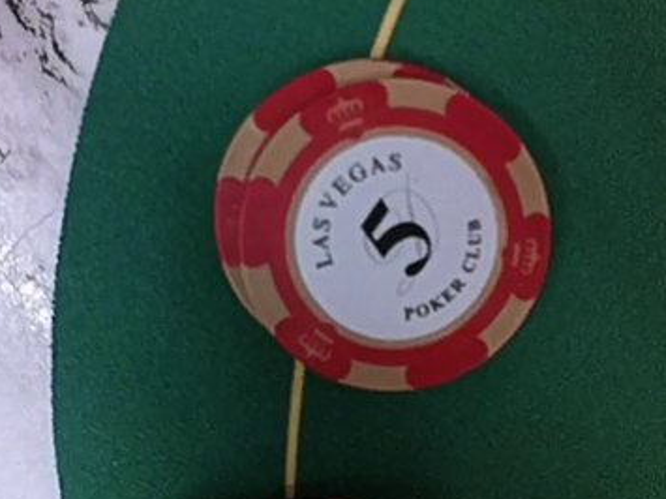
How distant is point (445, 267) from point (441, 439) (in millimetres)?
30

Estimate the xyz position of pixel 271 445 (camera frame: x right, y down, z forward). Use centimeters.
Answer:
(-0.9, 2.9, 9.4)

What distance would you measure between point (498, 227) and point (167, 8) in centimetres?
5.4

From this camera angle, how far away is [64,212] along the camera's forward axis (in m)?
0.09

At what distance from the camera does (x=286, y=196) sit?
0.08 meters

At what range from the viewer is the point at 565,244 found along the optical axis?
91 mm

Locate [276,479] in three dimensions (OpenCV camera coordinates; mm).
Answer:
(-8, 35, 95)

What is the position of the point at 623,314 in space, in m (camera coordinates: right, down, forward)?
(0.045, 0.010, 0.093)

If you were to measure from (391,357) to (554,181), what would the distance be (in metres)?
0.04

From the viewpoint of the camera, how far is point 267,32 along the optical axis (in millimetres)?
85

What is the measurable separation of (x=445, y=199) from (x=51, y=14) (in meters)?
0.06

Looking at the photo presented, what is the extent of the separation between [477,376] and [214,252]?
0.04 metres

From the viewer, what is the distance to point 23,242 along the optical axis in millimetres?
90

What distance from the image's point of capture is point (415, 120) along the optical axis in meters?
0.08

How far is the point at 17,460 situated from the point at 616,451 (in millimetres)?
99

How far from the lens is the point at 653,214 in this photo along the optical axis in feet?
0.30

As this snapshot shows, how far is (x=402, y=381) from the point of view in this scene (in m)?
0.08

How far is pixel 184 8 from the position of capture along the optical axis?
84 mm
